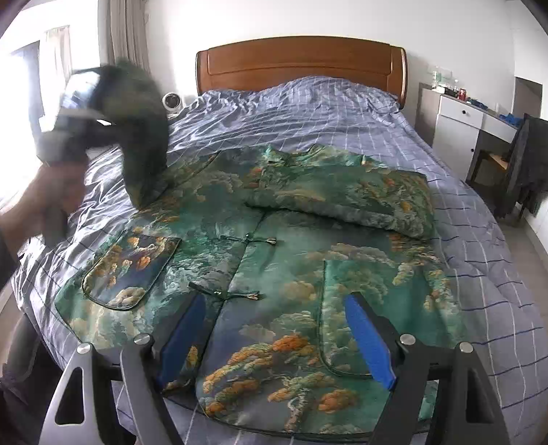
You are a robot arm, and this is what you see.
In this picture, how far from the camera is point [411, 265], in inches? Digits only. 9.4
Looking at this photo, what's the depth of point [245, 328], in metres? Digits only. 0.193
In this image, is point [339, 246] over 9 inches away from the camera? yep
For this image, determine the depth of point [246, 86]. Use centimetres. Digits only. 164.2
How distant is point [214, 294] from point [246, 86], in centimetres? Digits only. 189.2
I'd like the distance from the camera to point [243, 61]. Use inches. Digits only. 60.1
